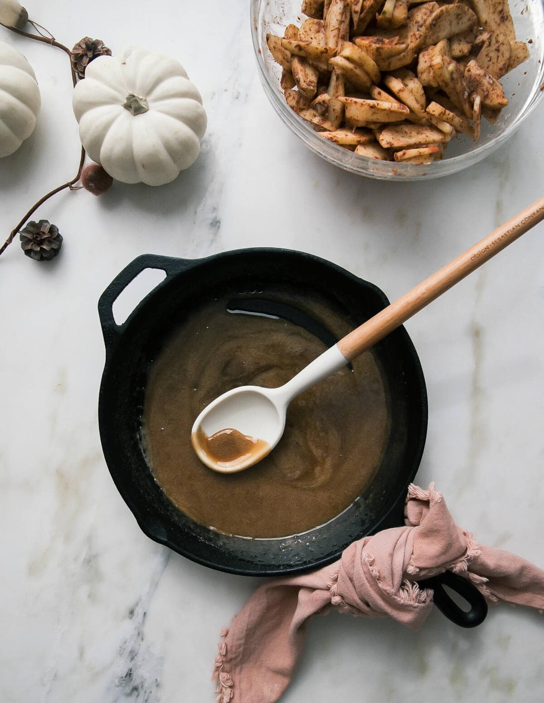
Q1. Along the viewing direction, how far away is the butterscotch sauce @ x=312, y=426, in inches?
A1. The depth is 23.8 inches.

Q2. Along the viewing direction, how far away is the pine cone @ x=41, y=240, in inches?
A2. The depth is 23.8 inches.

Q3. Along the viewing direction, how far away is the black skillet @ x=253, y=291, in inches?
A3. The depth is 24.4 inches.

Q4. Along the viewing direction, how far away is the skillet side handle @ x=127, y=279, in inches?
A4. The depth is 22.3 inches.

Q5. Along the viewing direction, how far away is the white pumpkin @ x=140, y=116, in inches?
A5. The depth is 22.7 inches.

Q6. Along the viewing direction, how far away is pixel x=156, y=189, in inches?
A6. The depth is 24.3 inches.

